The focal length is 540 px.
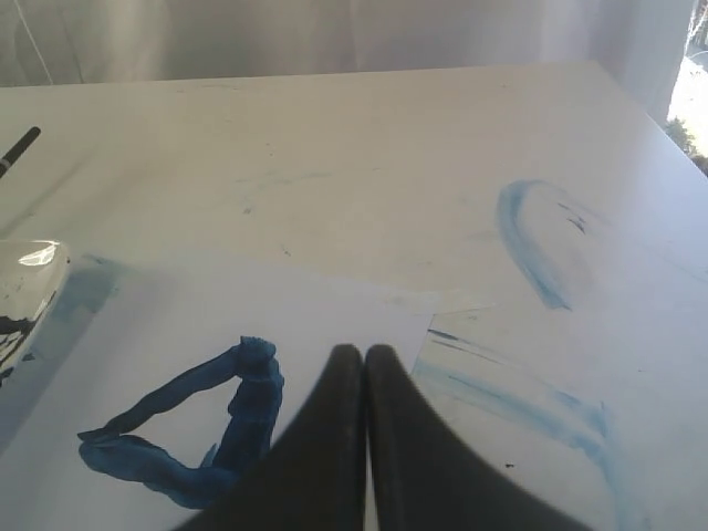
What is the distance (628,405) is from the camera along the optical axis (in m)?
0.285

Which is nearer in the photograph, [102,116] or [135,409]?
[135,409]

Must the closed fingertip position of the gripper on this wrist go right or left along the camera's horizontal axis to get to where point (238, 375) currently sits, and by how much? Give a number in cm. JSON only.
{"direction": "left", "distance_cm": 6.8}

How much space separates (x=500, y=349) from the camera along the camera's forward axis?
1.053 ft

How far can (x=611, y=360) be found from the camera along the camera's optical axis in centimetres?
31.0

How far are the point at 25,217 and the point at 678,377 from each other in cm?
49.4

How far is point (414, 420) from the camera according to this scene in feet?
0.289

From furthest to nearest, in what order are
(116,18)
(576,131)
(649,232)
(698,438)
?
1. (116,18)
2. (576,131)
3. (649,232)
4. (698,438)

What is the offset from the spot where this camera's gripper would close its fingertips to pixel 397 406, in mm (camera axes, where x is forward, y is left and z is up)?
(-27, -6, 6)

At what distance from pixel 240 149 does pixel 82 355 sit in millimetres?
271

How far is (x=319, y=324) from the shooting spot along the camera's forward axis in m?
0.345

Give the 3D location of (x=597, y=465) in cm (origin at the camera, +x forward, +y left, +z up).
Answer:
(26.1, -11.6, -10.6)

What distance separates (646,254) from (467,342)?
0.154 m

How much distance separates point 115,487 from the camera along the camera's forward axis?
0.266 meters

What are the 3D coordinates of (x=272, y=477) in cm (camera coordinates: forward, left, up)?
(7.3, 1.1, -3.1)

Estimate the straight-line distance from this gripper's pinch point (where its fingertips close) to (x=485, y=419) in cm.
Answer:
18.6

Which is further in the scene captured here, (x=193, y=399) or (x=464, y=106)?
(x=464, y=106)

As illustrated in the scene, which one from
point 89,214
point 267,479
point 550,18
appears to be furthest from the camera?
point 550,18

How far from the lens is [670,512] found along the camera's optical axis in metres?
0.241

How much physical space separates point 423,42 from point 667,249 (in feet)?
1.542

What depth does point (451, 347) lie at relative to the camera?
0.323 m

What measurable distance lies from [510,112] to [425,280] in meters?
0.288

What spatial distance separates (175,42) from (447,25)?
37.5 centimetres

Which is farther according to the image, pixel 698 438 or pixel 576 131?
pixel 576 131

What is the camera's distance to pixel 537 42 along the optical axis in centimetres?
72.5

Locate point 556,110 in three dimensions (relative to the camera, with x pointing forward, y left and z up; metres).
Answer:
(0.575, -0.214, 0.138)

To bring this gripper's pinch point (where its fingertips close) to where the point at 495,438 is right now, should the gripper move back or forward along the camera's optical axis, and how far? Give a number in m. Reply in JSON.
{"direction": "forward", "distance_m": 0.155}
